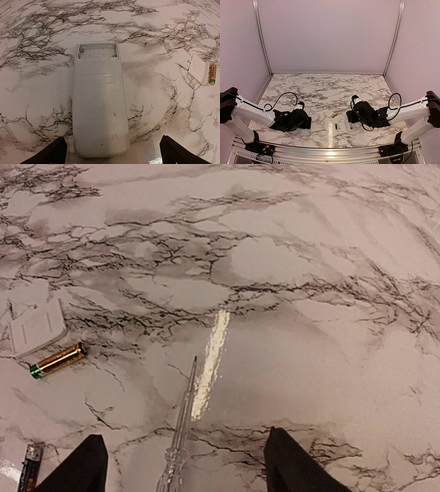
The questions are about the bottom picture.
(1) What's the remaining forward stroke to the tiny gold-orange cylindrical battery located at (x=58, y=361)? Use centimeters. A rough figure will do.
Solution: The tiny gold-orange cylindrical battery located at (x=58, y=361): 8 cm.
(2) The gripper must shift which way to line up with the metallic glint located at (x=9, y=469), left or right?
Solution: Left, I think.
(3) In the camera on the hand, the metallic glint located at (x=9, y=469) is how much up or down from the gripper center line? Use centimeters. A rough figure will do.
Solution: Go 8 cm down.
